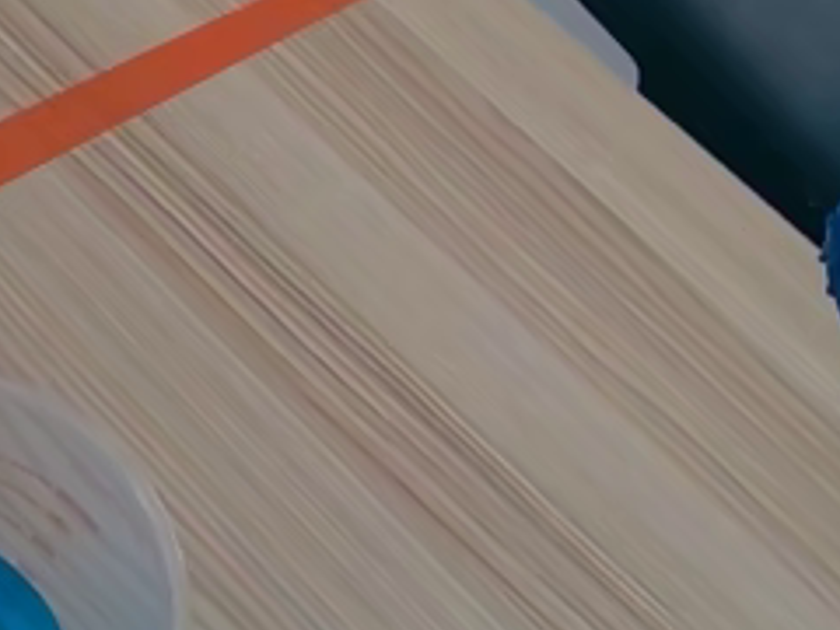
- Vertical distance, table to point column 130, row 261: 0 mm
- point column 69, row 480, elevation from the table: 80 mm
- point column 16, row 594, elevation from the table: 44 mm
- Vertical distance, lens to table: 328 mm
